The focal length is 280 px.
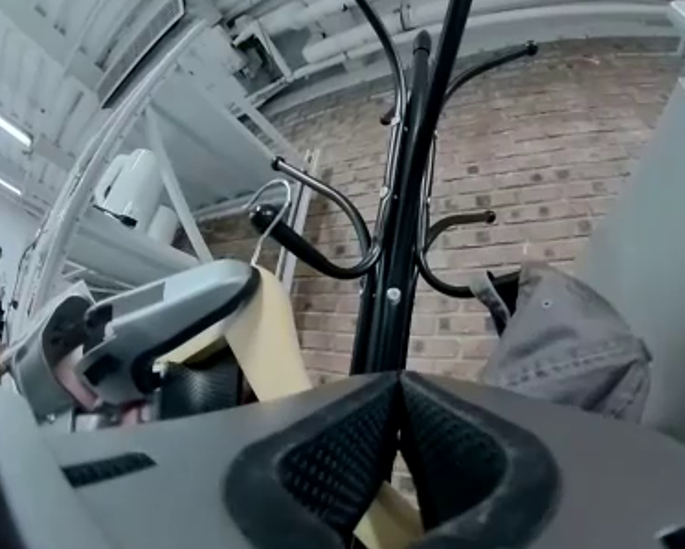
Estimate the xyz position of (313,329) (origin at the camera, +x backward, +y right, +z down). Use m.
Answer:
(-0.900, -0.095, 0.176)

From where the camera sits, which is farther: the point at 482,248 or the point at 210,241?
the point at 210,241

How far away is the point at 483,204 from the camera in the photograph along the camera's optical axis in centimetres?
72.3

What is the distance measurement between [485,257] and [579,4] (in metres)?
1.11

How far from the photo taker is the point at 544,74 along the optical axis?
2.353ft

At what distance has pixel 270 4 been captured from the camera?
1.15m

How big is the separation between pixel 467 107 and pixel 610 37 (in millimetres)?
819

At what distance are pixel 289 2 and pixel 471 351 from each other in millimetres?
1867

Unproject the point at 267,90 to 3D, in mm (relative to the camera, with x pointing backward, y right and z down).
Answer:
(-1312, -440, -966)

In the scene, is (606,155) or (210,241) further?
(210,241)

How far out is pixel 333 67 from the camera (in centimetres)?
136.3

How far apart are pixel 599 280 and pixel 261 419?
517mm

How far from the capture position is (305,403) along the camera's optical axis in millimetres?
87

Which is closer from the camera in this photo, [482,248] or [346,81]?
[482,248]

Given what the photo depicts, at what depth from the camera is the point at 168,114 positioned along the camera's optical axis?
754 millimetres

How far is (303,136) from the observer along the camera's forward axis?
1.28m

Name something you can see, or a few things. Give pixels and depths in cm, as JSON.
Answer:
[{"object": "rack", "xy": [399, 235], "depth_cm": 24.3}]

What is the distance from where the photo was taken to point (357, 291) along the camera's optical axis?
33.93 inches
